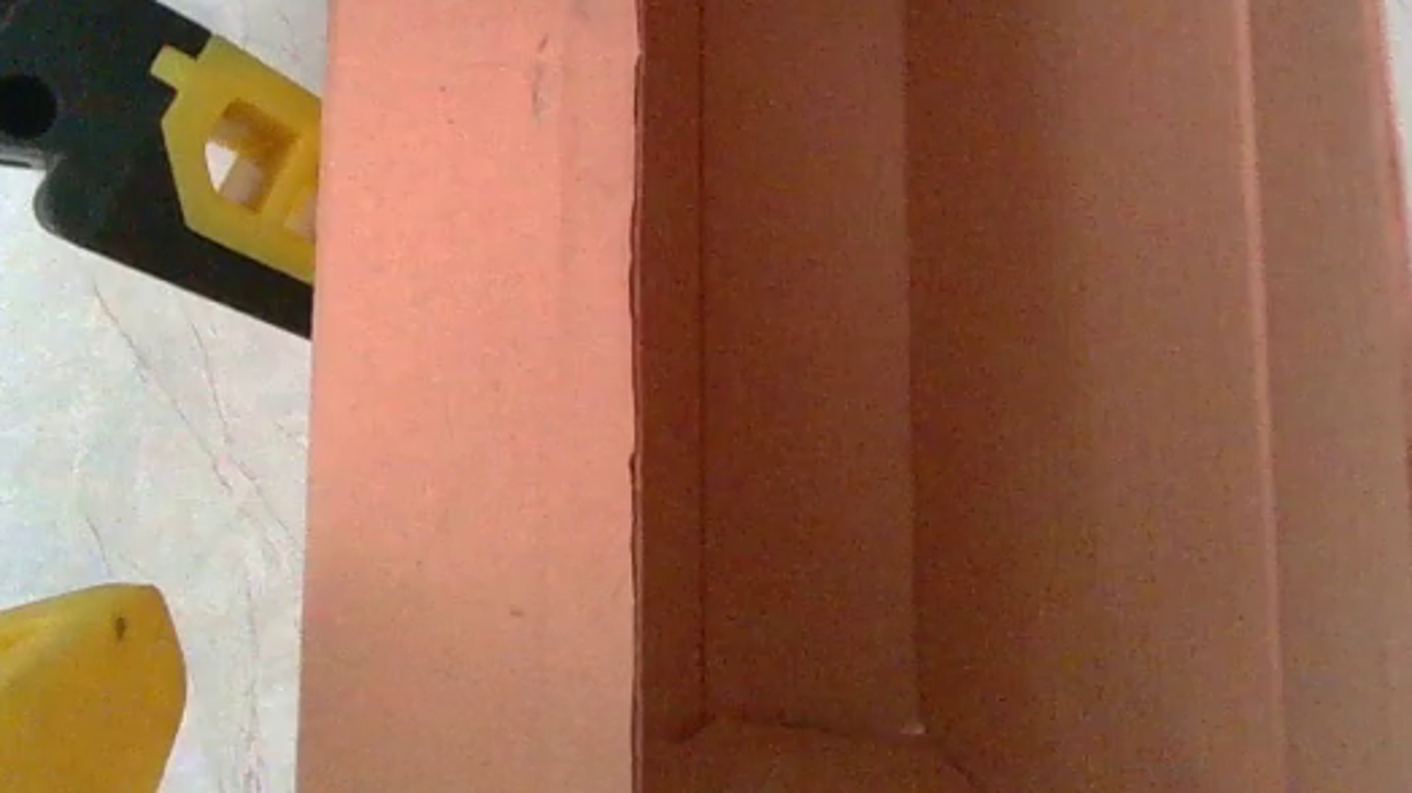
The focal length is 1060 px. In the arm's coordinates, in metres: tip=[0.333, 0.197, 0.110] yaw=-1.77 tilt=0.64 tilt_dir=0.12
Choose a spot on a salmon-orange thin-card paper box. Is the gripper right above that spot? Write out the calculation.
Salmon-orange thin-card paper box: pixel (870, 441)
Where the gripper would land: (698, 640)
Error right in the image ~ 0.008 m
Error up in the image ~ 0.014 m
Image right, in the arm's axes = (cos(yaw), sin(yaw)) = (cos(-1.77), sin(-1.77)) = (-0.198, -0.980)
Image up, in the arm's axes = (-sin(yaw), cos(yaw)) = (0.980, -0.198)
Move = error right * image right + error up * image up = 0.008 * (-0.198, -0.980) + 0.014 * (0.980, -0.198) = (0.012, -0.011) m
Target = tip + move = (0.333, 0.197) + (0.012, -0.011) = (0.345, 0.186) m
Distance to move = sqrt(0.012**2 + (-0.011)**2) = 0.016 m
Lined up (within 0.02 m)? 0.016 < 0.02, so yes
